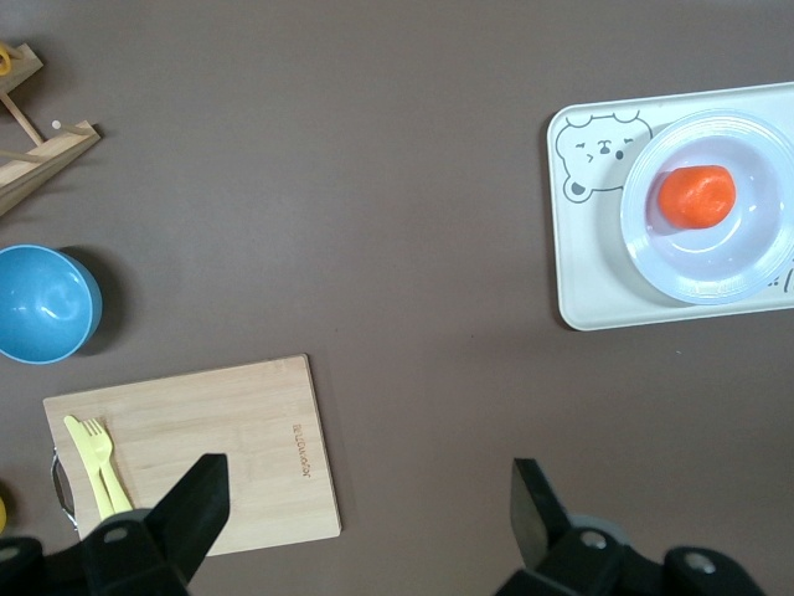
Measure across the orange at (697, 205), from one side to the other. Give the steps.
Actual span ≈ 6.7 cm
Edge pixels: (697, 167), (697, 227)
Span in the image = 227 − 167 = 60 px
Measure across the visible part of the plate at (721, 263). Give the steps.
Actual span ≈ 22.8 cm
Edge pixels: (707, 111), (707, 303)
Span in the image = 303 − 111 = 192 px
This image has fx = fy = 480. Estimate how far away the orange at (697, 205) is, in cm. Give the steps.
Depth = focal length × actual span ÷ span in the image = 480 × 6.7 ÷ 60 = 53.6 cm
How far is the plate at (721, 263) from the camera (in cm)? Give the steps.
Depth = focal length × actual span ÷ span in the image = 480 × 22.8 ÷ 192 = 57.0 cm
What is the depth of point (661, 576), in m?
0.099
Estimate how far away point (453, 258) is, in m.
0.583
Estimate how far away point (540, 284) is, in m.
0.587
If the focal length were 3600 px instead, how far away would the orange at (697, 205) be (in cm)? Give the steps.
Depth = focal length × actual span ÷ span in the image = 3600 × 6.7 ÷ 60 = 402.0 cm
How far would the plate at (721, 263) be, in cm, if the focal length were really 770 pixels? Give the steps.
Depth = focal length × actual span ÷ span in the image = 770 × 22.8 ÷ 192 = 91.4 cm
